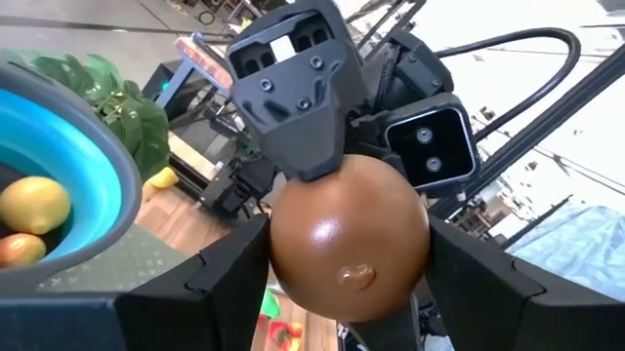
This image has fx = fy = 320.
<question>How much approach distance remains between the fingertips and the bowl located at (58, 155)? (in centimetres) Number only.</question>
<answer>17.0</answer>
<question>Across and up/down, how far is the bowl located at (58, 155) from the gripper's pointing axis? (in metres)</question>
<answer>left: 0.238, then down: 0.020</answer>
